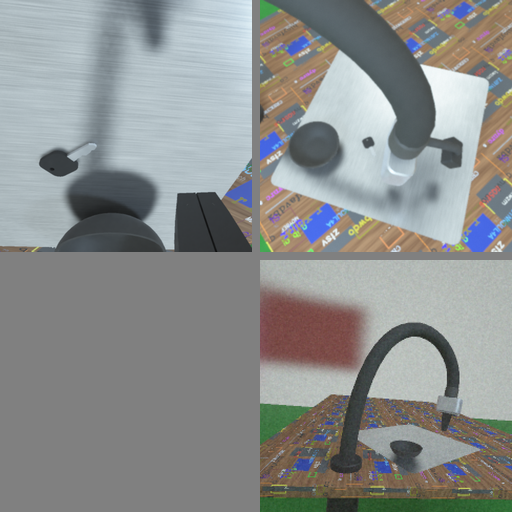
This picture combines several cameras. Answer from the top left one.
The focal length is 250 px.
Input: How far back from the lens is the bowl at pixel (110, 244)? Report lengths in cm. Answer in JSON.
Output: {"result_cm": 29.7}
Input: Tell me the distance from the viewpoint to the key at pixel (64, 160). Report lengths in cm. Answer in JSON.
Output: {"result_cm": 19.5}
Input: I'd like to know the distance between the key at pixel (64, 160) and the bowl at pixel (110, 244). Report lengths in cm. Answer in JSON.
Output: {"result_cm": 15.5}
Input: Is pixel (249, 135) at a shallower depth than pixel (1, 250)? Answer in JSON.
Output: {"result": true}
